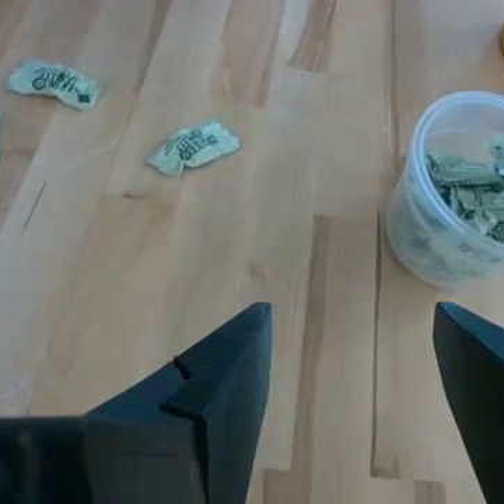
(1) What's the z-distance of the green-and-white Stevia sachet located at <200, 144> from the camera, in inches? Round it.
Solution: 12 in.
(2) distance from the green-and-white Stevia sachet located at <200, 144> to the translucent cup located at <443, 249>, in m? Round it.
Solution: 0.17 m.
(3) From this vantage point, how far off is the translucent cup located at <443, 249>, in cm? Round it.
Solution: 25 cm.
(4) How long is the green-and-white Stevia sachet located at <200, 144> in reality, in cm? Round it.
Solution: 6 cm.
